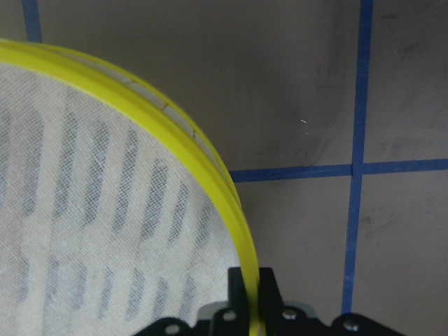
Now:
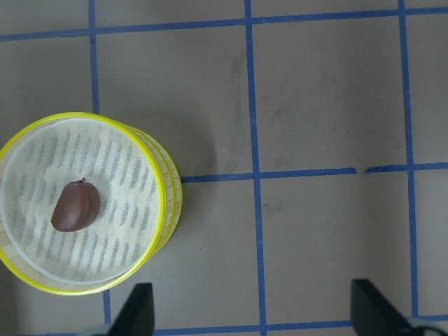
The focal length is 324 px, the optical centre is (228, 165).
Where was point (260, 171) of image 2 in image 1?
[364, 161]
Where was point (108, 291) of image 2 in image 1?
out of view
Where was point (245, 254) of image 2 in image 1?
[324, 296]
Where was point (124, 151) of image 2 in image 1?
[116, 146]
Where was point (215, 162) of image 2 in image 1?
[285, 145]
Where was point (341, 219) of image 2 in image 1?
out of view
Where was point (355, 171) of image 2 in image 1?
out of view
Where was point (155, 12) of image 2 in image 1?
out of view
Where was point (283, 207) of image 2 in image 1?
[395, 221]
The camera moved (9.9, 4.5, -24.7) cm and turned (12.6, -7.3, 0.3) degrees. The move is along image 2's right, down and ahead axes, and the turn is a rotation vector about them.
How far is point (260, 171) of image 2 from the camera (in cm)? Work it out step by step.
Match in image 1: (364, 161)
Lens distortion: small
With the camera's turn undone = (364, 161) rotated by (-12.6, 7.3, -0.3) degrees = (420, 235)
Disparity in x = 420 − 260 = 160 px
Pixels from centre = 420 − 228 = 192 px
Depth = (focal length × move right − pixels from centre × move ahead) ÷ disparity = (324 × 9.9 − 192 × (-24.7)) ÷ 160 = (3207.6 − (-4742.4)) ÷ 160 = 7950 ÷ 160 = 49.7 cm
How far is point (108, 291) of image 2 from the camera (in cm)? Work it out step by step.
Match in image 1: out of view, so can't triangulate
Depth ≈ 50.5 cm
